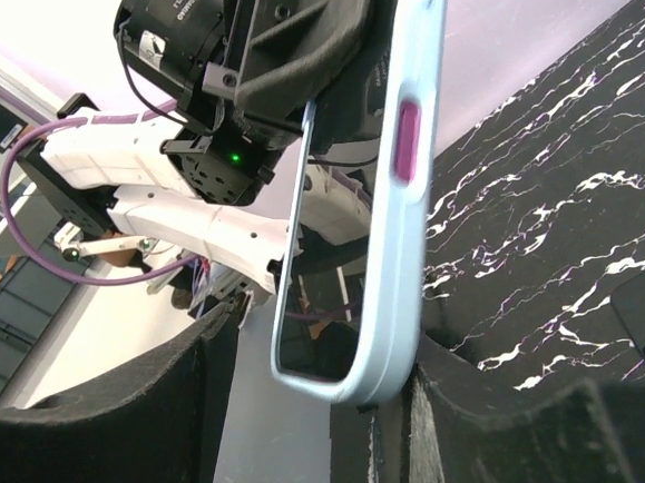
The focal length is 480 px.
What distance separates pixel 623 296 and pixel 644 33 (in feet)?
1.10

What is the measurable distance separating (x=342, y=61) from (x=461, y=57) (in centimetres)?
56.8

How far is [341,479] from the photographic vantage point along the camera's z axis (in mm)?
444

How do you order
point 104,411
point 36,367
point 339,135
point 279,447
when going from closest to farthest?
point 104,411, point 339,135, point 279,447, point 36,367

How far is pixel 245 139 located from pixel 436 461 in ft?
0.93

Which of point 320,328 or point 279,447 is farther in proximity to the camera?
point 279,447

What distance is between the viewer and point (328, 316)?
0.12 meters

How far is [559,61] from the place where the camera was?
60.4cm

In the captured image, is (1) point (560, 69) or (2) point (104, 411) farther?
(1) point (560, 69)

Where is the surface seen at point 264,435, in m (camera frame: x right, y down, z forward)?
(-0.072, 0.242, 0.595)

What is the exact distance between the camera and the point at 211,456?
0.11 metres

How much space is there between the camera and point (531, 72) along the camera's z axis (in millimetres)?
631

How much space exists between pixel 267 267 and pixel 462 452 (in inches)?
16.73

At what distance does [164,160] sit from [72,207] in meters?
0.18

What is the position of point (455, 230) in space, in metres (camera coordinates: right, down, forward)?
(0.151, -0.012, 0.551)

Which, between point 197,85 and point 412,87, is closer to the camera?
point 412,87

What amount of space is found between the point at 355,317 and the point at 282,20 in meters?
0.14

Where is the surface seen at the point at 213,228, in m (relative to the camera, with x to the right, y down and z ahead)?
(-0.109, -0.013, 0.486)

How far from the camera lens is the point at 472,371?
0.09 metres

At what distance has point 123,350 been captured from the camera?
90.73 inches

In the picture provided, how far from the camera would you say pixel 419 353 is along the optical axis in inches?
3.93

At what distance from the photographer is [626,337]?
322 mm

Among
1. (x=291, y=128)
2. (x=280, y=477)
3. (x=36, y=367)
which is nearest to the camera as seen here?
(x=291, y=128)
